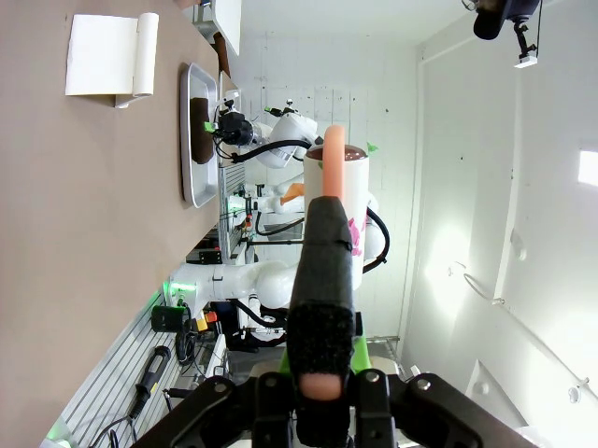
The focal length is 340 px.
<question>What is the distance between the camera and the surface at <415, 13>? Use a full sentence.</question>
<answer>The z-distance from the camera to the surface at <415, 13> is 103.7 inches.</answer>
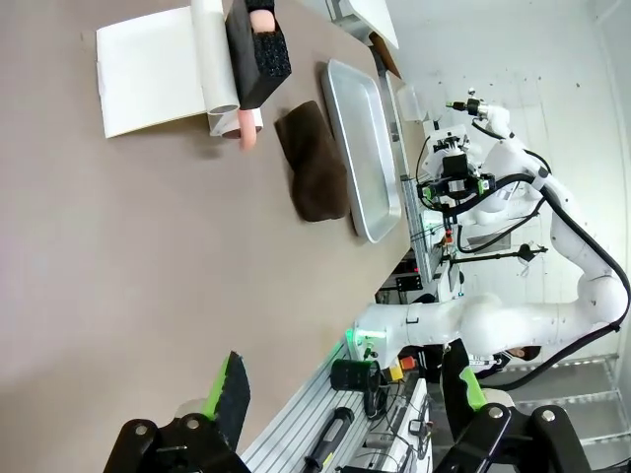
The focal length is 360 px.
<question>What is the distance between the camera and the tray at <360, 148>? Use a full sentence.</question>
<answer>The z-distance from the camera to the tray at <360, 148> is 29.0 inches.</answer>
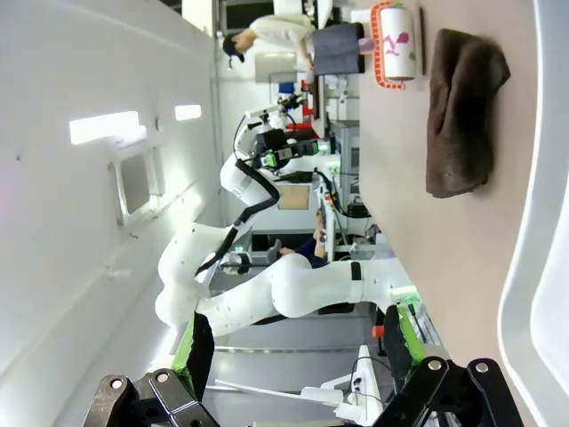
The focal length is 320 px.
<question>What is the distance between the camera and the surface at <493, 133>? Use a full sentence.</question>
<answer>The z-distance from the camera to the surface at <493, 133> is 10.0 inches.</answer>
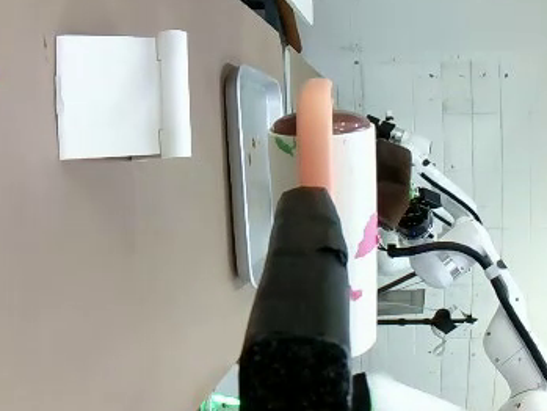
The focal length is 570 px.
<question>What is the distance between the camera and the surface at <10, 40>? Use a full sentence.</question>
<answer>The z-distance from the camera to the surface at <10, 40> is 14.6 inches.</answer>
